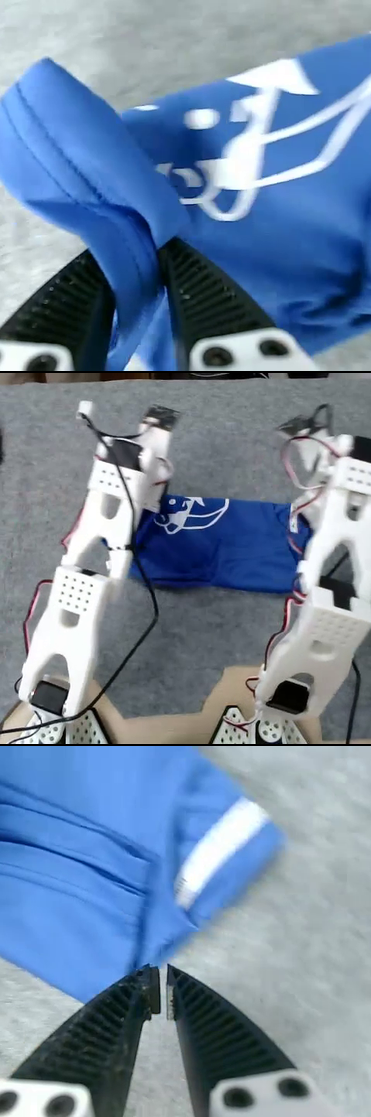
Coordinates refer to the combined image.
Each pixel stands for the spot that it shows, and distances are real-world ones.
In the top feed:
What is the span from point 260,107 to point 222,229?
0.05 meters

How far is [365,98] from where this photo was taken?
0.14 metres

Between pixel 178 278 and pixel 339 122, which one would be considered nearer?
pixel 178 278

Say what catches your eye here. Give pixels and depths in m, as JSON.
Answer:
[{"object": "white drawing", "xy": [239, 164], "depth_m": 0.144}, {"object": "blue shirt", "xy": [320, 155], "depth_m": 0.145}]

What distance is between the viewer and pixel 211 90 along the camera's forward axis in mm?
141

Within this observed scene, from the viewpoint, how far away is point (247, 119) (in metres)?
0.14

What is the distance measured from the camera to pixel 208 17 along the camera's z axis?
0.531 ft

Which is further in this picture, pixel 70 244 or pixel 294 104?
pixel 70 244

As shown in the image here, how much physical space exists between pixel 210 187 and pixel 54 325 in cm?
8.3

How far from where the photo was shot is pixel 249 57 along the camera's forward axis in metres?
0.17

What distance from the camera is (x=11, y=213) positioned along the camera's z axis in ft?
0.58

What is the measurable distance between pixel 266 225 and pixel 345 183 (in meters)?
0.04

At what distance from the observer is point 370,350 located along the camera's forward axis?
0.669ft

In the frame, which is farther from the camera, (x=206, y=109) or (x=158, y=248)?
(x=206, y=109)

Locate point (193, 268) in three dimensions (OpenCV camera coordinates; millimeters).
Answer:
(2, 25, 105)

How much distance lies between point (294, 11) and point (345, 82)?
0.152ft

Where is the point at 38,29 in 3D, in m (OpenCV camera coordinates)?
(-0.068, -0.073, 0.158)

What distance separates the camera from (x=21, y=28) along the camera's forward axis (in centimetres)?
15.8
